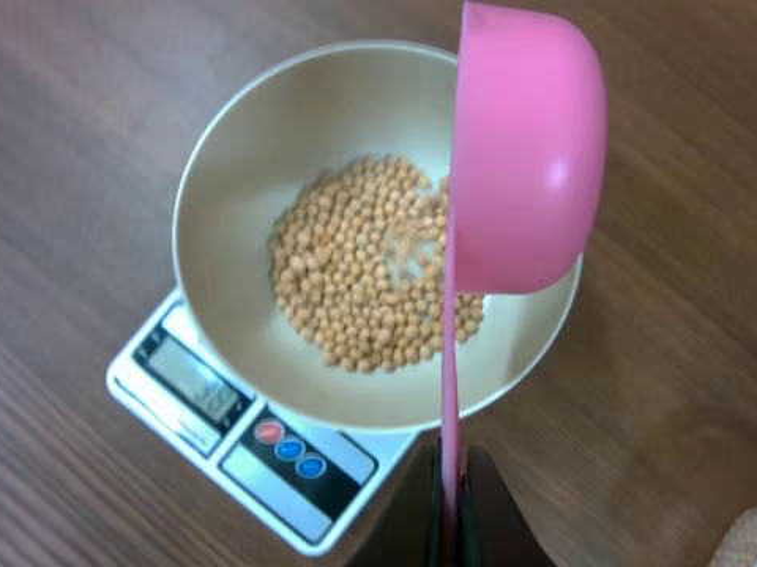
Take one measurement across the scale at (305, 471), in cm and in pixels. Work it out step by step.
Real span ≈ 15.3 cm
Edges: (145, 322), (368, 500)
Apparent span = √((368 - 145)² + (500 - 322)²) = 285 px
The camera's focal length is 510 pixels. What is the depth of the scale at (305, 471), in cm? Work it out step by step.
Distance = focal length · real span / apparent span = 510 · 15.3 / 285 = 27.4 cm
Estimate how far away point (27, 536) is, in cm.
26.4
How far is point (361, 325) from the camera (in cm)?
24.9
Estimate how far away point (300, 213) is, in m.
0.26
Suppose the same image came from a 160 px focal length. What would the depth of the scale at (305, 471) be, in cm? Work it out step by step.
Distance = focal length · real span / apparent span = 160 · 15.3 / 285 = 8.6 cm
